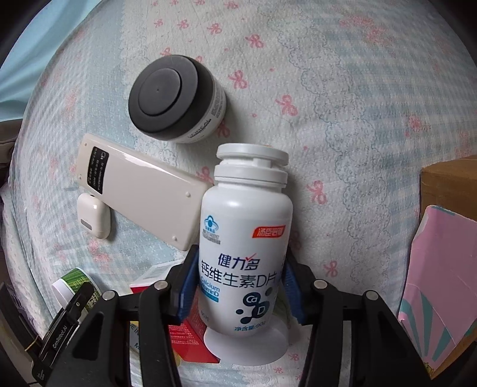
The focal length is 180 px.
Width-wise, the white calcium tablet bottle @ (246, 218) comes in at 4 cm.
